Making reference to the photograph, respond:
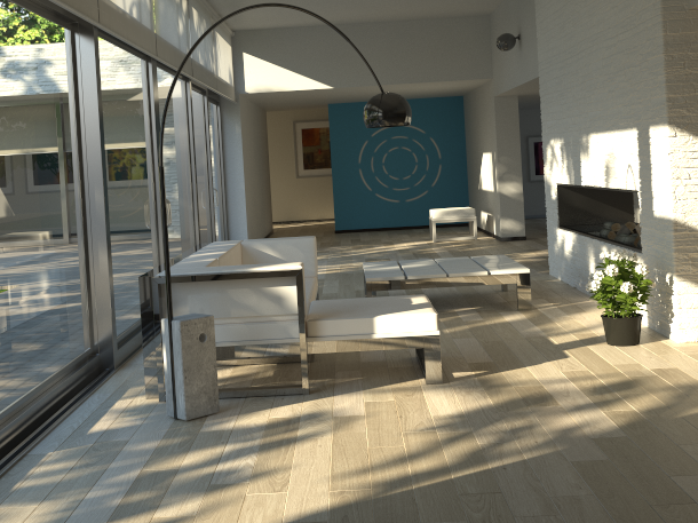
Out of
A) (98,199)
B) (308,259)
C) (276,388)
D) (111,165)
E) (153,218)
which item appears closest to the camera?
(276,388)

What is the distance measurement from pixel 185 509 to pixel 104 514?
0.93ft

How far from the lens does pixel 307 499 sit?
143 inches

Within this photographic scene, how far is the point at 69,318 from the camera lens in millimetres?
5666

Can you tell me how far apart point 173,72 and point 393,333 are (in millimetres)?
4573

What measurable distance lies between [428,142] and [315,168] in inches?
172

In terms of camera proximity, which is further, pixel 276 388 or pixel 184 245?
pixel 184 245

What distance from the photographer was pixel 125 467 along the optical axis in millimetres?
4124

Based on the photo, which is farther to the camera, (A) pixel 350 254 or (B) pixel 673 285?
(A) pixel 350 254

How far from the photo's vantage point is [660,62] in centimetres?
600

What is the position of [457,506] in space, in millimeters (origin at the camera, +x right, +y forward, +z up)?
(360, 3482, -816)

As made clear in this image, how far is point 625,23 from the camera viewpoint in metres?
6.63

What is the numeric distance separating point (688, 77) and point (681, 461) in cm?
288

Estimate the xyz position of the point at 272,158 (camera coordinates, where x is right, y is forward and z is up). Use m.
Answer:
(-1.58, 20.88, 2.13)

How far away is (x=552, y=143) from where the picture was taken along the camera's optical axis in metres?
9.25

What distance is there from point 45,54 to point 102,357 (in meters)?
1.86

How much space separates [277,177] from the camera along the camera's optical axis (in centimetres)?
2092

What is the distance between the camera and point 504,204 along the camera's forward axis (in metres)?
13.7

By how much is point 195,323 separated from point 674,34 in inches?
129

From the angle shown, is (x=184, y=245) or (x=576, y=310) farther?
(x=184, y=245)

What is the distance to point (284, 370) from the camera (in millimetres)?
5904

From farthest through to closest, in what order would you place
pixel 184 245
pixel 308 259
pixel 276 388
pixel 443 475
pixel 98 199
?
pixel 184 245 → pixel 308 259 → pixel 98 199 → pixel 276 388 → pixel 443 475

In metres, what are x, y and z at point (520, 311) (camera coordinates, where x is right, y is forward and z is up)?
(1.26, 7.60, -0.37)
